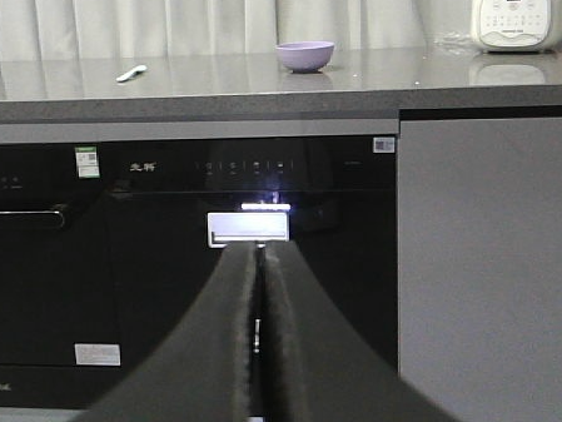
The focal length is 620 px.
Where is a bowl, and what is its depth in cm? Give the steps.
Position in the image: (303, 56)
Edges: (278, 56), (329, 56)
Apparent span = 329 - 278 = 51 px
True span ~ 11.2 cm
Depth = focal length * true span / apparent span = 620 * 11.2 / 51 = 136.2 cm
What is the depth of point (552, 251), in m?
1.183
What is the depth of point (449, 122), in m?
1.140
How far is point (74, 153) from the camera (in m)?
1.249
